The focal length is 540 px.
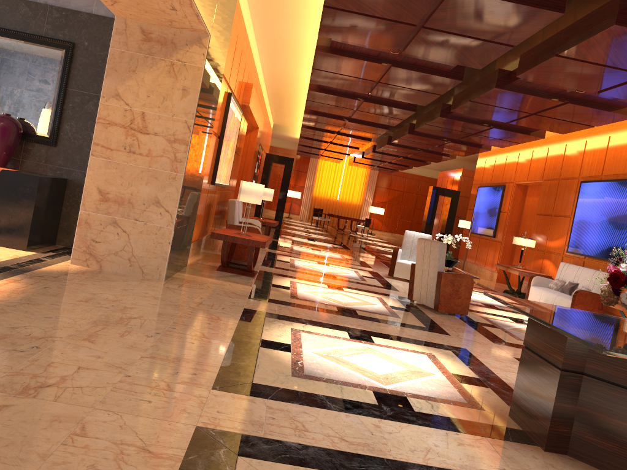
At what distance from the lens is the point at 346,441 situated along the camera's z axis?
2.84 meters

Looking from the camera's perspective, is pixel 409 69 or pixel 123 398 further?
pixel 409 69

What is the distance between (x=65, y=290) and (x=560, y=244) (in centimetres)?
973

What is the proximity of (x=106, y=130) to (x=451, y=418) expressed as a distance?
4.54m

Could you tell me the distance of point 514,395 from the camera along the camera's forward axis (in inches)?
146

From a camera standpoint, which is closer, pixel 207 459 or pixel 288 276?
pixel 207 459

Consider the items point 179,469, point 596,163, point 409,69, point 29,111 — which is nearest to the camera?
point 179,469

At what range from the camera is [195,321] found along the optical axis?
4.59m

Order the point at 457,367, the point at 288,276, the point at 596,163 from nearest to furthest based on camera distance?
the point at 457,367
the point at 288,276
the point at 596,163

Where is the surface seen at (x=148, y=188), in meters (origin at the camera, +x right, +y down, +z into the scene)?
(-1.80, -0.51, 5.93)

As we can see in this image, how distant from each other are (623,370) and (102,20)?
672 centimetres

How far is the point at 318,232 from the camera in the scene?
853 inches

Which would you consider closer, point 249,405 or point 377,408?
point 249,405

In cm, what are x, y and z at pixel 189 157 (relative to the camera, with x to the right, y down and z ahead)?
(-138, -86, 603)

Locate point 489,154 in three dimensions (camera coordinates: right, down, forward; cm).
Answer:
(533, -244, 1633)

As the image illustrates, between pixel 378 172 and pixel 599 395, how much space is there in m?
27.6

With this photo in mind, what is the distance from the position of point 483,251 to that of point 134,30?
12.0 metres

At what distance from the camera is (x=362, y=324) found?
577cm

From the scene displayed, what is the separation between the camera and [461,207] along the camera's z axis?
825 inches

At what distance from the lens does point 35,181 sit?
6.12 m

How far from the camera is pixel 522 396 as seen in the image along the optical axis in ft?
11.8

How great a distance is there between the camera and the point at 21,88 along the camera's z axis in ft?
22.2

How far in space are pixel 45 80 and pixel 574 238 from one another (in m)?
9.54
